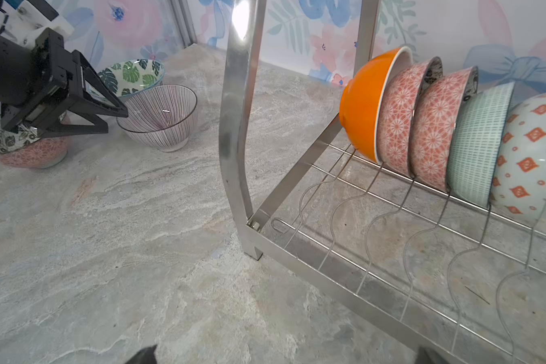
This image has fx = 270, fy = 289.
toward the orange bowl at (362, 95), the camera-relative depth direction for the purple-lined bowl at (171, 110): closer
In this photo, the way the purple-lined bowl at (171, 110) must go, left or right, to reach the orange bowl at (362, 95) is right.
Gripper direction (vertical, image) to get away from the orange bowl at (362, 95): down.
